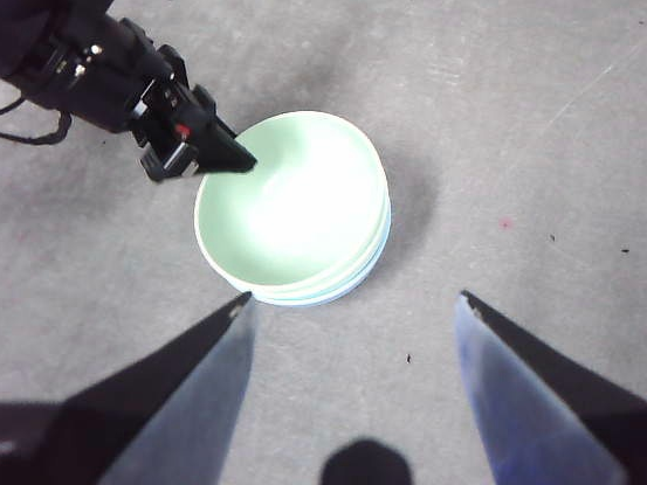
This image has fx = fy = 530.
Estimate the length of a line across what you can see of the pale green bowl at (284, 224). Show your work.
Actual span ~ 13.3 cm
Edges: (203, 254), (375, 152)
Apparent span = sqrt((375 - 203)**2 + (254 - 152)**2) = 200 px
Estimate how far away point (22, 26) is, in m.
0.262
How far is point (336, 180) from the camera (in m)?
0.407
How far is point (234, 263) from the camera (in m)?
0.361
